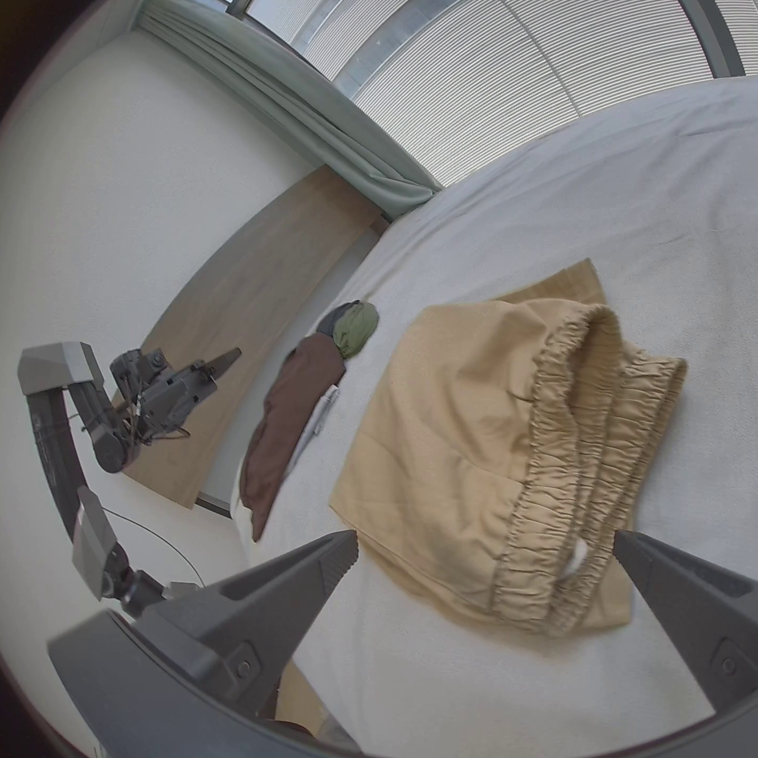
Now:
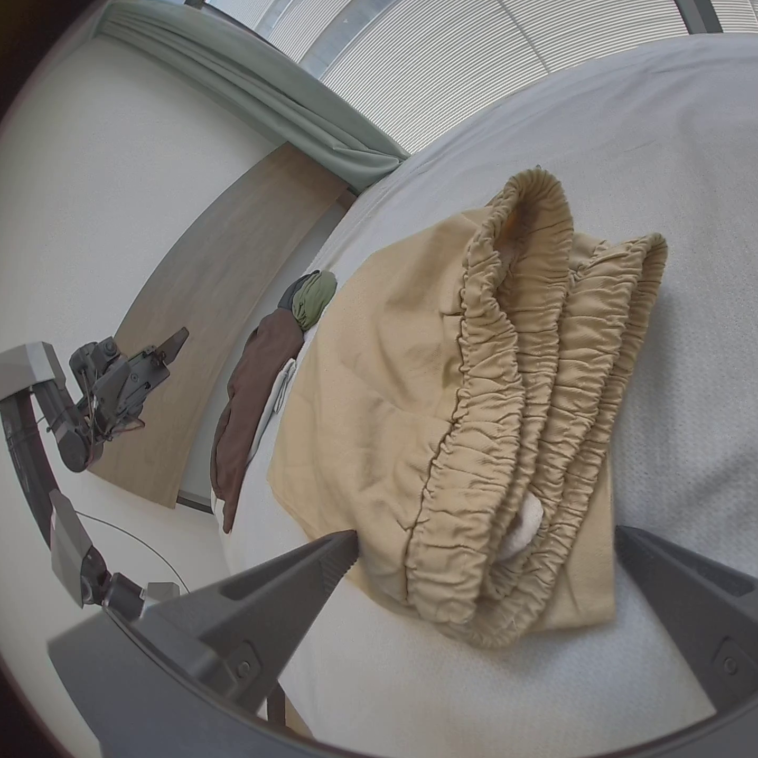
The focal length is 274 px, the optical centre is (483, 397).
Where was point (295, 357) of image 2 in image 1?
[337, 385]
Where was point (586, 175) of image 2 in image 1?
[625, 264]
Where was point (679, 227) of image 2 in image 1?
[698, 334]
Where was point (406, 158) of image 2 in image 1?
[439, 190]
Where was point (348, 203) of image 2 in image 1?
[381, 229]
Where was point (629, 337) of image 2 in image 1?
[653, 432]
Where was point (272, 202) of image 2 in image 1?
[310, 223]
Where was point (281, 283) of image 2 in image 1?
[315, 304]
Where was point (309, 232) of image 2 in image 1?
[343, 256]
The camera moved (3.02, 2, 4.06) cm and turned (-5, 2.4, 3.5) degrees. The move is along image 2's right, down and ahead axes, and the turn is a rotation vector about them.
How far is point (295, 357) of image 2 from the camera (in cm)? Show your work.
In image 1: (337, 385)
Lens distortion: too large to triangulate
Depth by eye ≈ 39.9 cm
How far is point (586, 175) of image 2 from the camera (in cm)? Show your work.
In image 1: (625, 264)
Lens distortion: too large to triangulate
Depth by eye ≈ 14.9 cm
